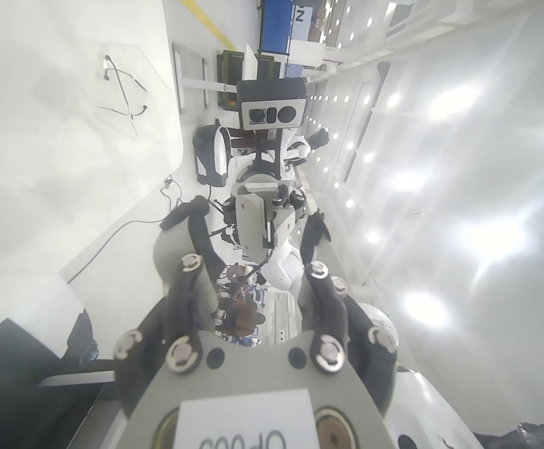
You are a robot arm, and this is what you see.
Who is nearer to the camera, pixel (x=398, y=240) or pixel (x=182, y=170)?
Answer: Pixel (x=182, y=170).
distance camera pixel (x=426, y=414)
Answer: Approx. 0.31 m.
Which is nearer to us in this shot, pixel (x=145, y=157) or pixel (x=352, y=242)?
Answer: Pixel (x=145, y=157).
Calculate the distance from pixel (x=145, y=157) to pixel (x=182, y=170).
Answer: Approx. 1.78 m.
